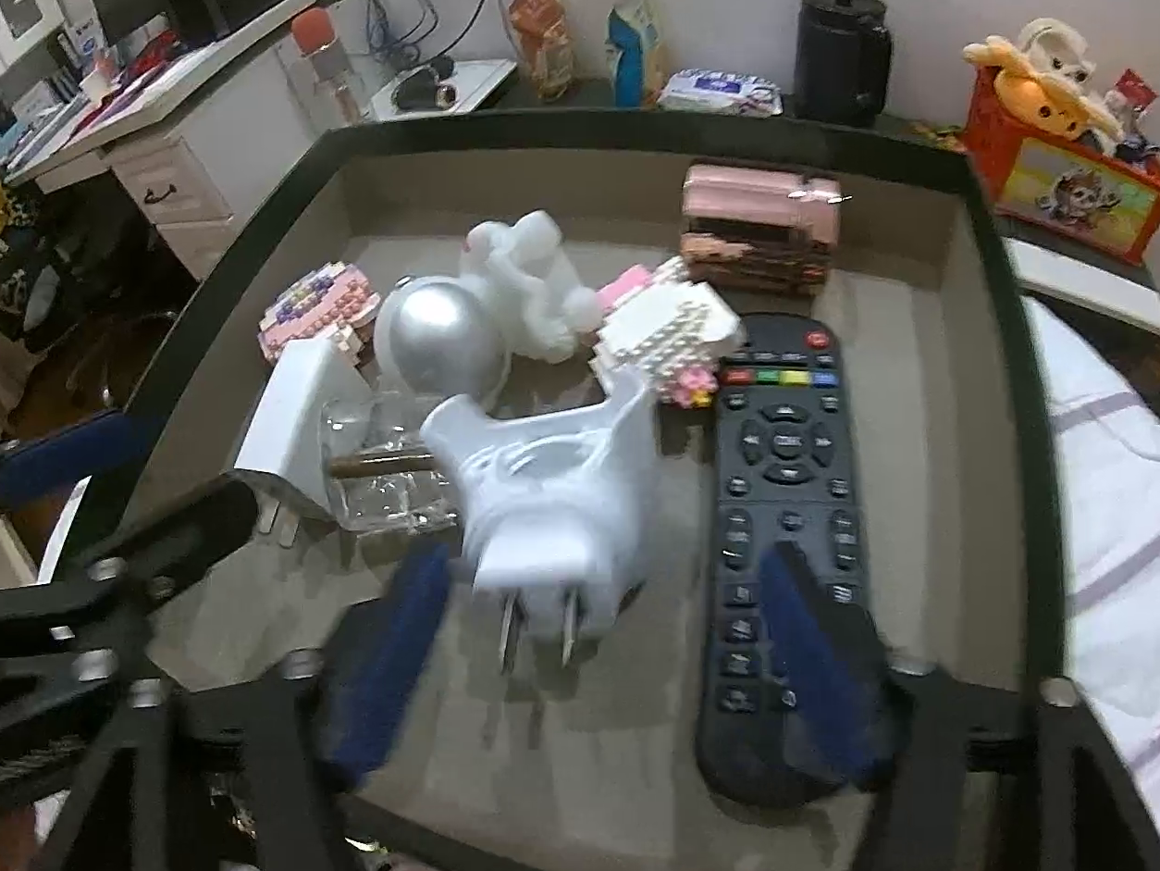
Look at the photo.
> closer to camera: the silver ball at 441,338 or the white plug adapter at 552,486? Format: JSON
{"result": "white plug adapter"}
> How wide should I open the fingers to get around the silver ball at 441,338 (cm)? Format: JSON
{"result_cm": 3.3}
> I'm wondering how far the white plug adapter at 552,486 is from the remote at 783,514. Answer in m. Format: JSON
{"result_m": 0.064}
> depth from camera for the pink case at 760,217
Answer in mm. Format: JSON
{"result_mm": 174}
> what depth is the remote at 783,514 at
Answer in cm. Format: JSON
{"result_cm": 14.5}
